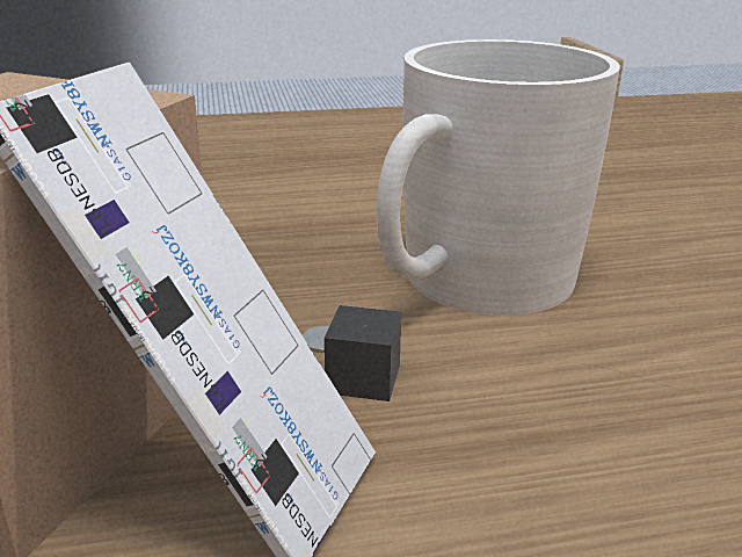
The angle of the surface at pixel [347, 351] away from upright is 0 deg.
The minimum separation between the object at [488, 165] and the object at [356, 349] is 1.0 inches.
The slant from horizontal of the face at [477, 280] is 86 deg.
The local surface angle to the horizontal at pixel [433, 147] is 88 deg.
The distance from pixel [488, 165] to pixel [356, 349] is 3.9 inches.
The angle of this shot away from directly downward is 63 deg.
